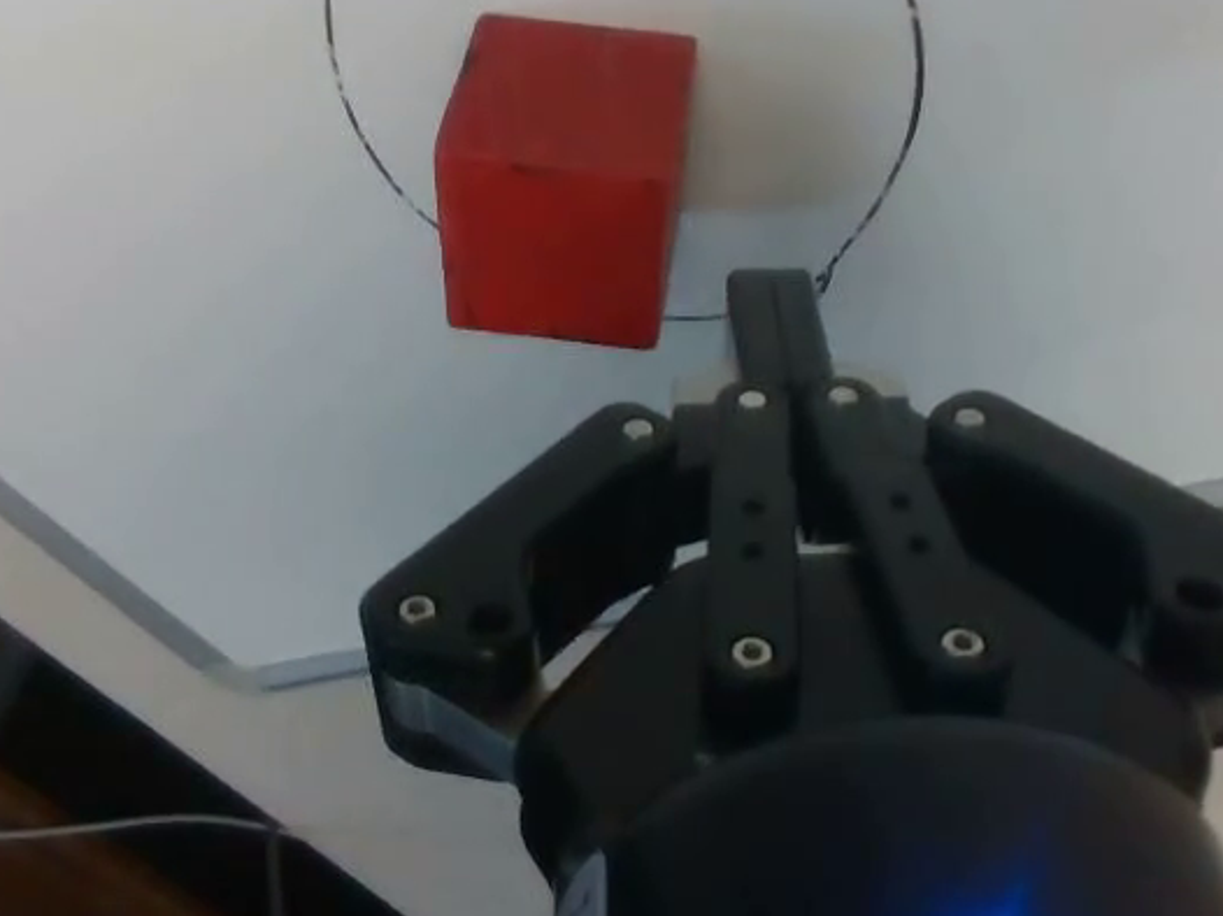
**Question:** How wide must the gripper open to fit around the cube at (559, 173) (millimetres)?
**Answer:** About 49mm, judging by the image.

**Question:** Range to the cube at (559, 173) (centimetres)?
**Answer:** Depth: 27.7cm.

